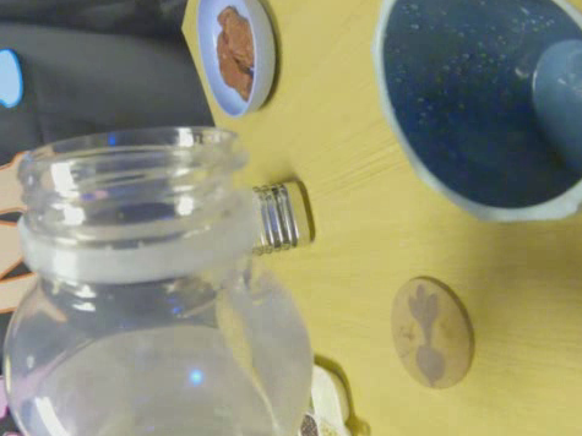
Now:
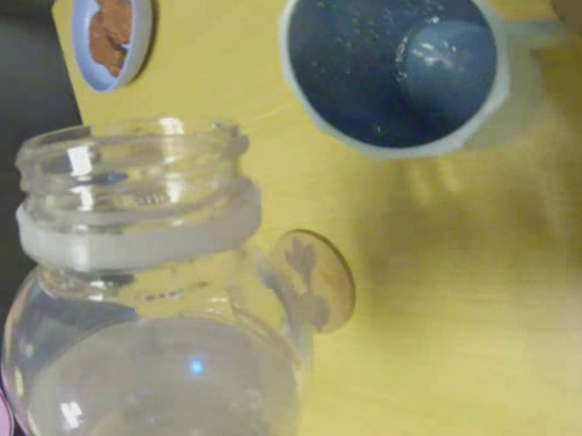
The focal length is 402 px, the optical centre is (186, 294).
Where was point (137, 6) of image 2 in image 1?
[256, 27]
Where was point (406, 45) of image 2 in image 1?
[516, 67]
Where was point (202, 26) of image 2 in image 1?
[322, 50]
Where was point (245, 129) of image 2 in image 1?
[373, 161]
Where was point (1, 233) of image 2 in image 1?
hidden
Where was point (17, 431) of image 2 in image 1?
out of view
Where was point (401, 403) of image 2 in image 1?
out of view
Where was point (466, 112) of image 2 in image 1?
out of view
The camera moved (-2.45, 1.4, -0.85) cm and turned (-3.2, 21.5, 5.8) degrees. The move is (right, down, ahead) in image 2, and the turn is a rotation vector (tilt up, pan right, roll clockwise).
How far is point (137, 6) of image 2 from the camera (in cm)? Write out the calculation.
In image 1: (256, 27)
Lens distortion: too large to triangulate
Estimated depth: about 27.2 cm
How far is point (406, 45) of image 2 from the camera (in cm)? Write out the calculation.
In image 1: (516, 67)
Lens distortion: too large to triangulate
Estimated depth: about 13.7 cm
